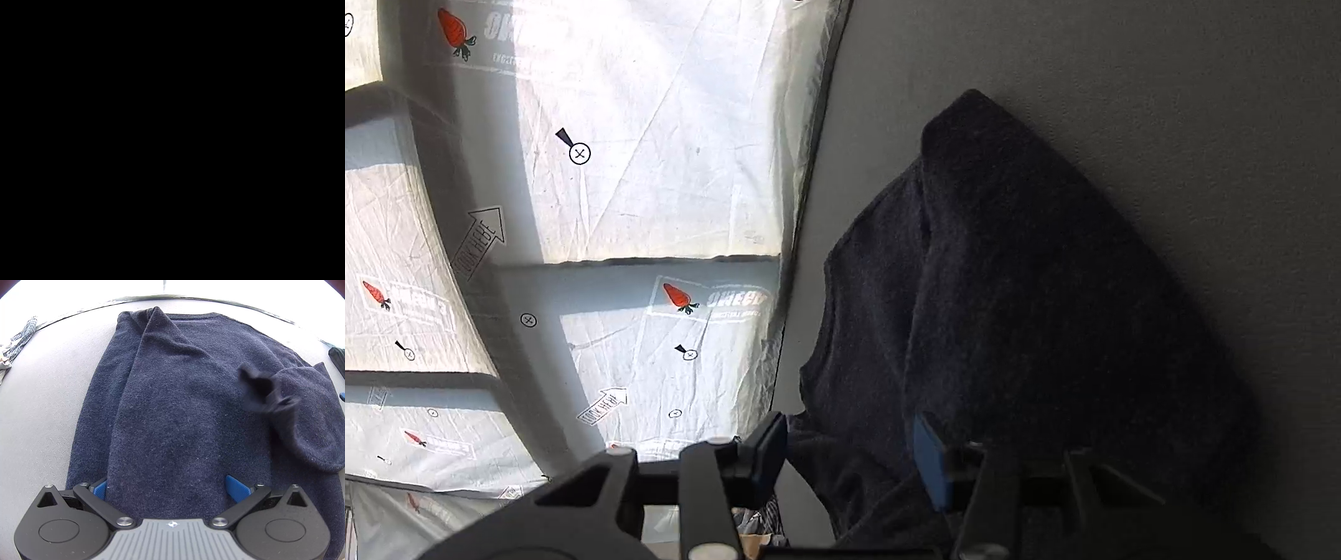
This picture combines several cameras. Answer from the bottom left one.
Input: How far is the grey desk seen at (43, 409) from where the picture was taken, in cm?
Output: That's 18.8 cm.
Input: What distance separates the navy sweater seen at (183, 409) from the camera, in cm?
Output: Looks like 15.2 cm.
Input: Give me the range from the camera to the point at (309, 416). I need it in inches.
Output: The depth is 5.7 in.
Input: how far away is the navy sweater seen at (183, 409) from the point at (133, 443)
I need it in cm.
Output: It comes to 5.6 cm.
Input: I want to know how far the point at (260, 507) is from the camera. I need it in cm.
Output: Depth: 7.6 cm.
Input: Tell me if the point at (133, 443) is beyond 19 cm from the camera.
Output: No.
